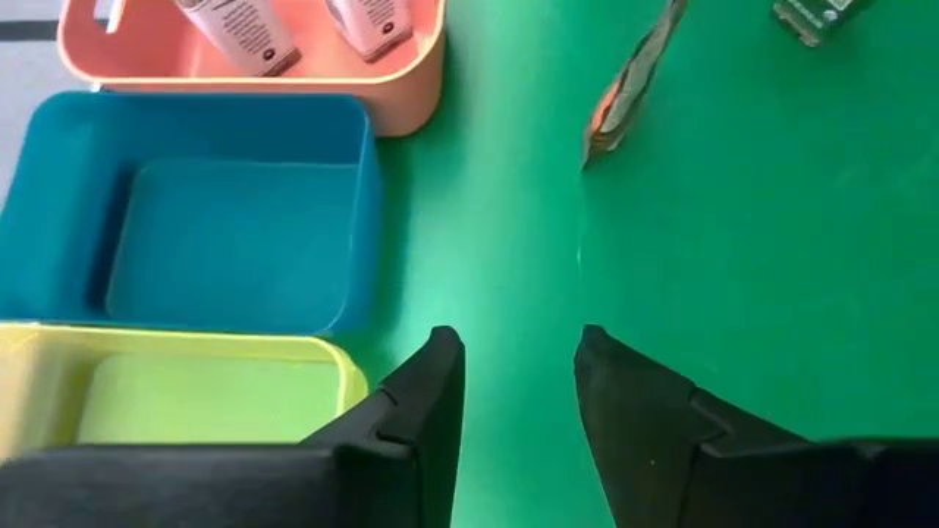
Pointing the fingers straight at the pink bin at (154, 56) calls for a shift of 22.0 centimetres left and 8.1 centimetres up.
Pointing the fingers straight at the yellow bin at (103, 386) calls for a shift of 22.9 centimetres left and 10.5 centimetres down.
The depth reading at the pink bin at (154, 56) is 30.8 centimetres.
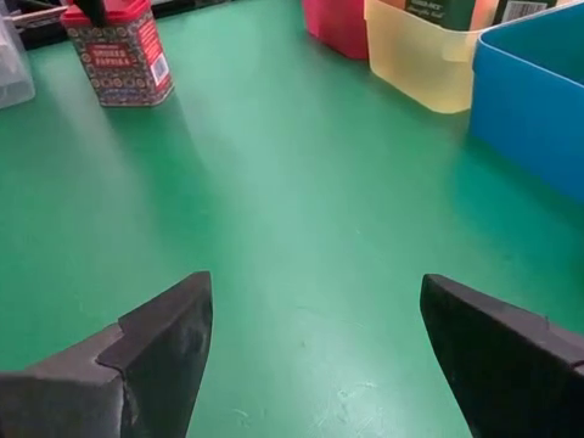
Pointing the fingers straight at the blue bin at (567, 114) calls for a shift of 14.4 centimetres right and 3.5 centimetres up.
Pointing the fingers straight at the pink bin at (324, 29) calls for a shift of 3.1 centimetres right and 10.0 centimetres up.
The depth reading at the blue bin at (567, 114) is 21.3 centimetres.
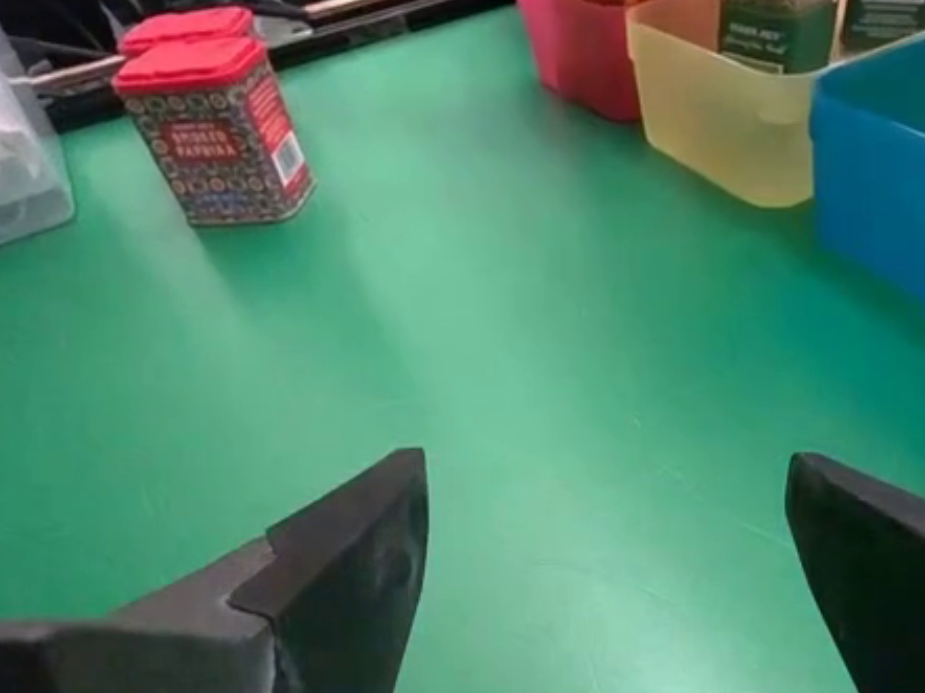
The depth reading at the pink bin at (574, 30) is 39.2 centimetres.
